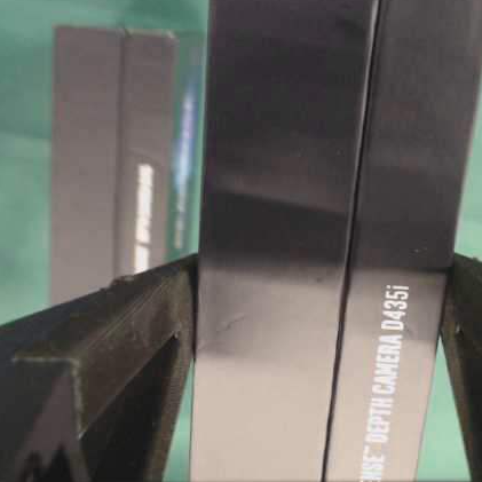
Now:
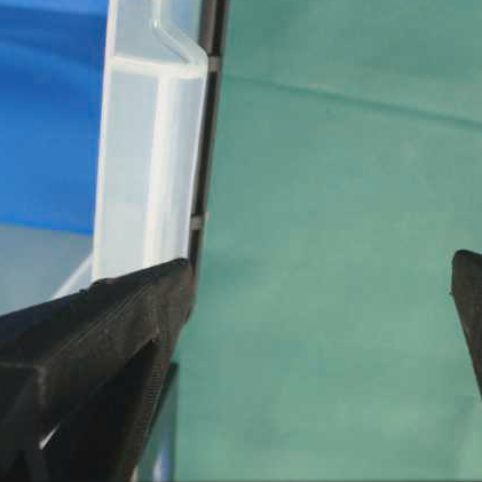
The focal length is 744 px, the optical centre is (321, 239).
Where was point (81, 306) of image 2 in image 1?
on the gripper
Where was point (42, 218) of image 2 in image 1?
out of view
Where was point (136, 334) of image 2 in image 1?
on the gripper
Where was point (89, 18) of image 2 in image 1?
out of view
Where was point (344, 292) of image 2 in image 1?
out of view
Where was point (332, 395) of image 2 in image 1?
out of view
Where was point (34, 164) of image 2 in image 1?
out of view
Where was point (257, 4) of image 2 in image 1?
out of view
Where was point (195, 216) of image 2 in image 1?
out of view
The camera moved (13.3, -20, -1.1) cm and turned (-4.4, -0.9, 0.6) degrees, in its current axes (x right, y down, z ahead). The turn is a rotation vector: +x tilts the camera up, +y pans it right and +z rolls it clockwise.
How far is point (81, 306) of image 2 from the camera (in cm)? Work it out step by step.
Match in image 1: it moves with the camera, so can't triangulate
Estimated depth ≈ 12.0 cm
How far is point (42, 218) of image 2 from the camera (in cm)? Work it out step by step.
Match in image 1: out of view, so can't triangulate
Estimated depth ≈ 36.5 cm
